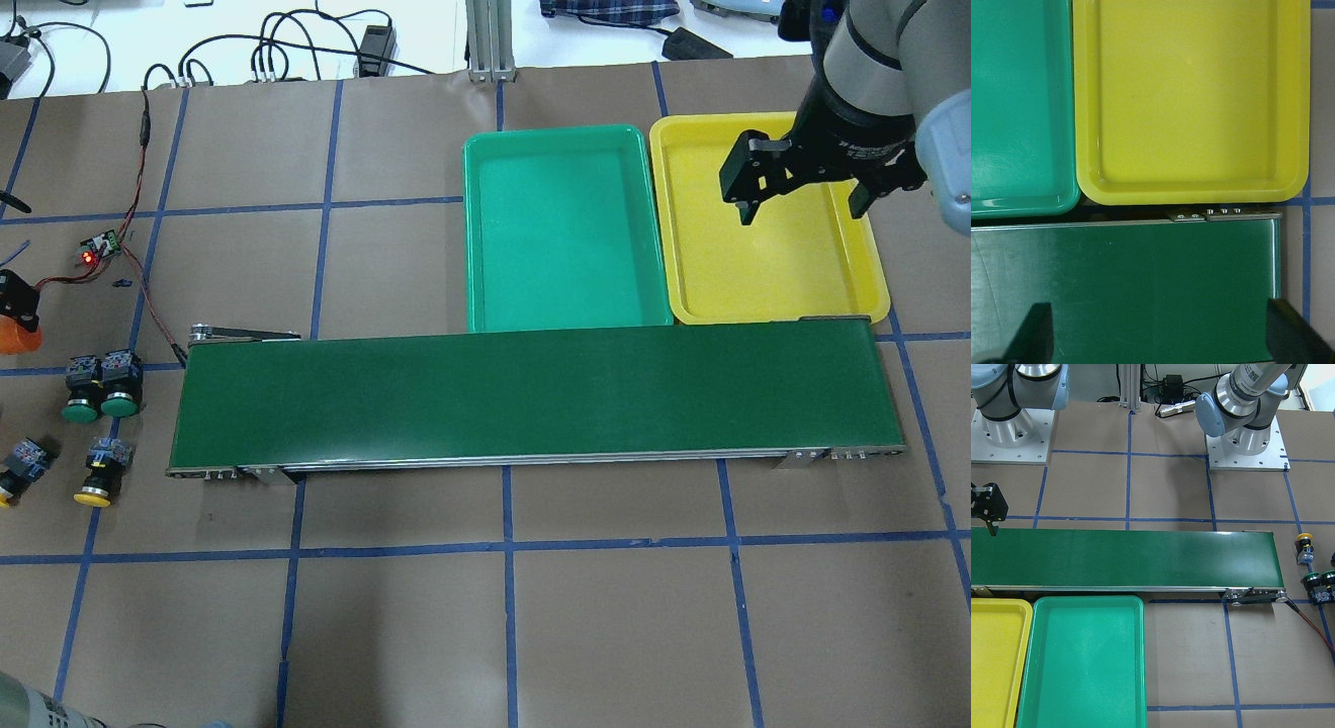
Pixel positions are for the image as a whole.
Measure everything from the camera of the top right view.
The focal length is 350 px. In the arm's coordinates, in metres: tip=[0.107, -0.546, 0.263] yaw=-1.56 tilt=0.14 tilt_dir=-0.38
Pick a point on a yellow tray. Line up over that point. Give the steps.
Yellow tray: at (1190, 98)
Where the gripper would land: (1133, 243)
Error right in the image ≈ 0.075 m
Error up in the image ≈ 0.160 m
Image right, in the arm's axes = (cos(yaw), sin(yaw)) = (cos(-1.56), sin(-1.56)) = (0.011, -1.000)
Image up, in the arm's axes = (-sin(yaw), cos(yaw)) = (1.000, 0.011)
Move = error right × image right + error up × image up = 0.075 × (0.011, -1.000) + 0.160 × (1.000, 0.011) = (0.161, -0.073) m
New position = tip + move = (0.107, -0.546) + (0.161, -0.073) = (0.268, -0.619) m
Length of the move = √(0.161² + (-0.073)²) = 0.177 m
Lined up to begin with (within 0.02 m)? 0.177 ≥ 0.02, so no
